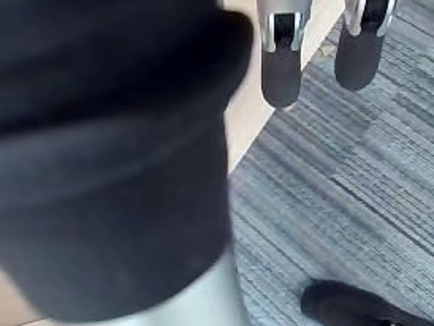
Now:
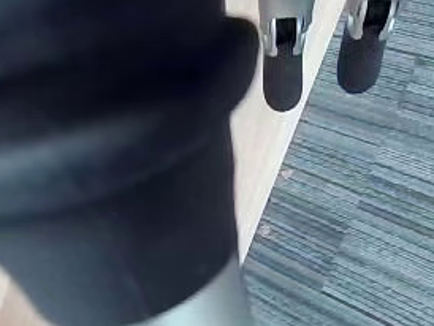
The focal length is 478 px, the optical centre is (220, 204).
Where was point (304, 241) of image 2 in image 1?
[327, 124]
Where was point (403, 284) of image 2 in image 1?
[416, 185]
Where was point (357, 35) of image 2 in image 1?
on the gripper
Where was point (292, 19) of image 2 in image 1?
on the gripper
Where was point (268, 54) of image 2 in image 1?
on the gripper
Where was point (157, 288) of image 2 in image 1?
on the gripper
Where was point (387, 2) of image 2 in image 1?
on the gripper
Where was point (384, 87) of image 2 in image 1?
out of view
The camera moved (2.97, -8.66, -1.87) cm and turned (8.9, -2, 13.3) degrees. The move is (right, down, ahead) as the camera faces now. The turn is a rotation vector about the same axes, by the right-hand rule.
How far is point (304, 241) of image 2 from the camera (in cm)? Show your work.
Same point in image 1: (327, 124)
Lens distortion: small
Corrected for the turn = (327, 124) rotated by (-8.9, 2, -13.3) degrees = (330, 174)
Disparity in y = 174 - 241 = -67 px
Pixels from centre = 174 - 204 = -30 px
Depth = (focal length * move down - pixels from centre * move ahead) / disparity = (478 * (-8.66) - (-30) * (-1.87)) / (-67) = (-4139.48 - 56.1) / (-67) = -4195.58 / (-67) = 62.6 cm
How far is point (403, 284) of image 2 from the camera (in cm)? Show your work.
Same point in image 1: (416, 185)
Lens distortion: small
Corrected for the turn = (416, 185) rotated by (-8.9, 2, -13.3) degrees = (434, 212)
Disparity in y = 212 - 284 = -72 px
Pixels from centre = 212 - 204 = 8 px
Depth = (focal length * move down - pixels from centre * move ahead) / disparity = (478 * (-8.66) - 8 * (-1.87)) / (-72) = (-4139.48 - (-14.96)) / (-72) = -4124.52 / (-72) = 57.3 cm
